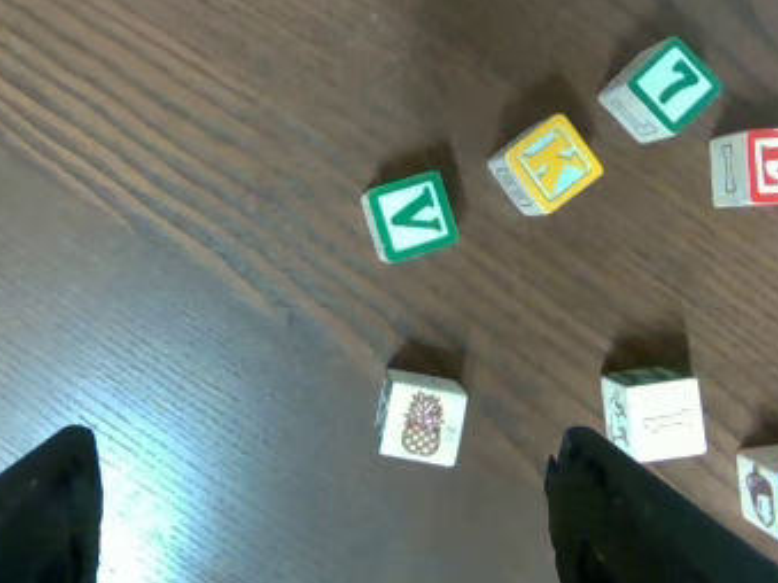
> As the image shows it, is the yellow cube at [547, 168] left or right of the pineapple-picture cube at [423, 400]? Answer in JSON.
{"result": "right"}
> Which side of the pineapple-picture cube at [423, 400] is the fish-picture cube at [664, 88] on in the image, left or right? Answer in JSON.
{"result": "right"}
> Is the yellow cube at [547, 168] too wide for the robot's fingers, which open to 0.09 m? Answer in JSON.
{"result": false}
